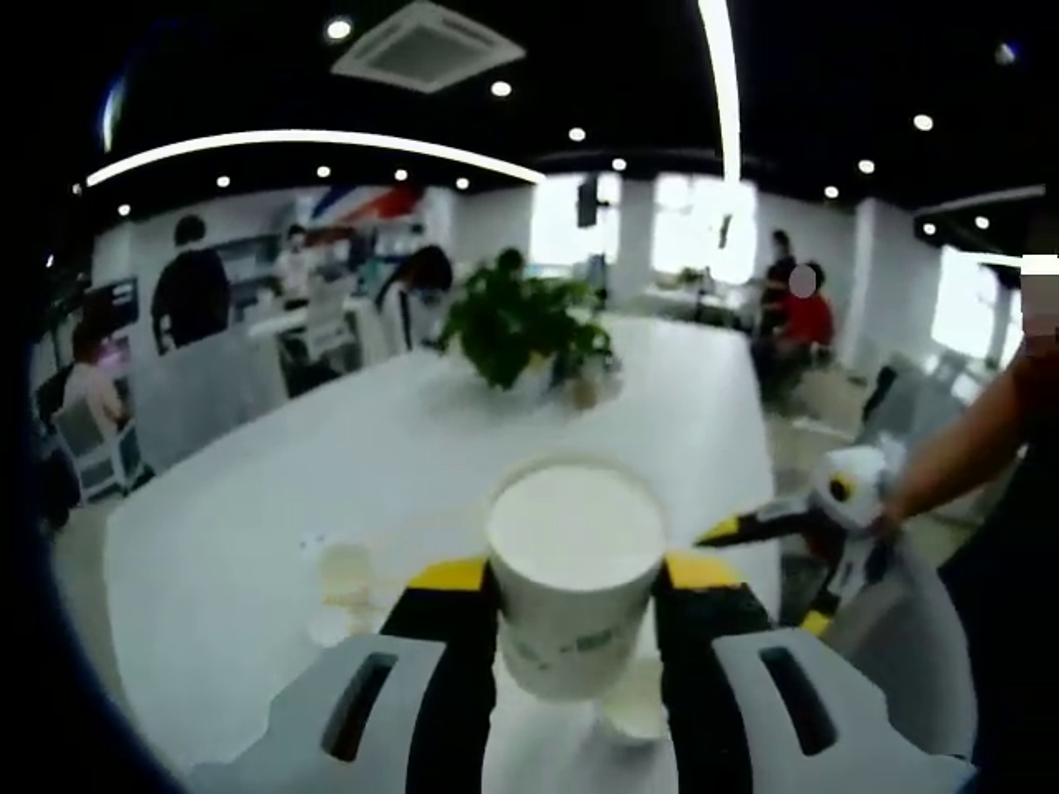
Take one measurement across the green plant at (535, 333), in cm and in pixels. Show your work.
Real size ~ 38.4 cm
Edge pixels: (449, 312), (611, 353)
Size in pixels = sqrt((611 - 449)**2 + (353 - 312)**2) = 167 px
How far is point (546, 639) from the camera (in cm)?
8.5
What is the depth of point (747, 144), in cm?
305.6
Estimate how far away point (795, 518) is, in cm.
26.9
